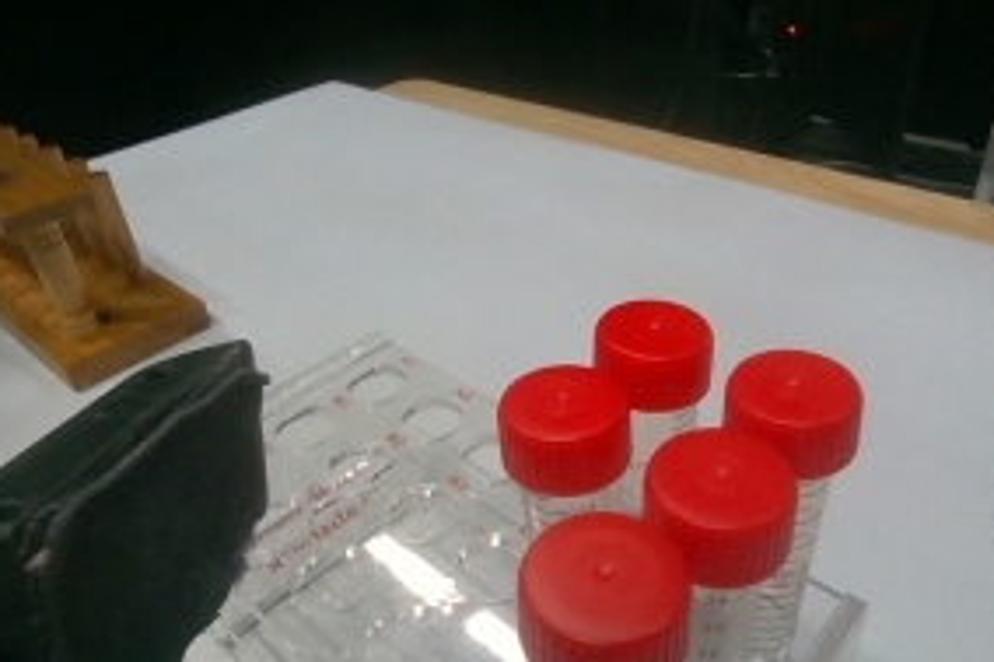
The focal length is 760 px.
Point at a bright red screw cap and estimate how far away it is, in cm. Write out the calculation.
Pixel: (796, 401)
Endpoints: (741, 365), (855, 447)
Span in the image = sqrt((855 - 741)^2 + (447 - 365)^2) = 140 px
True span: about 2.1 cm
Depth = focal length * true span / span in the image = 760 * 2.1 / 140 = 11.4 cm
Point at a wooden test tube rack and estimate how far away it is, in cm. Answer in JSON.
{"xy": [19, 229], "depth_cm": 29.5}
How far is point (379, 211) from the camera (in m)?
0.479
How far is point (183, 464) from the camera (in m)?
0.071
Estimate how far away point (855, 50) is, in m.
1.829
